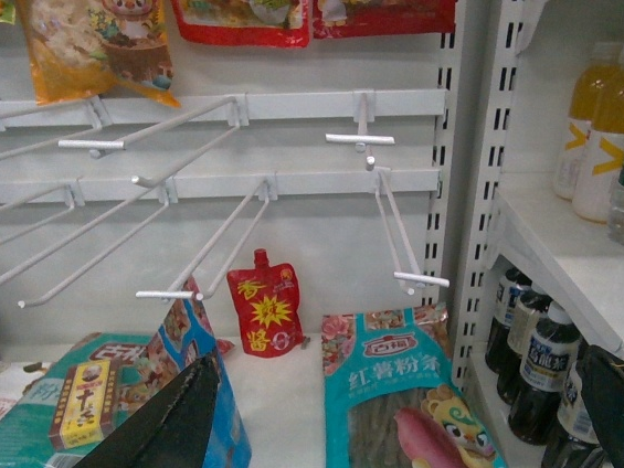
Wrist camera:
Query: the red pouch @ (264, 291), width
(Unit: cm)
Result: 9.1 cm.
Query: How do the teal packet @ (414, 463) and the red pouch @ (264, 291) compare, which is closer to the camera?
Result: The teal packet.
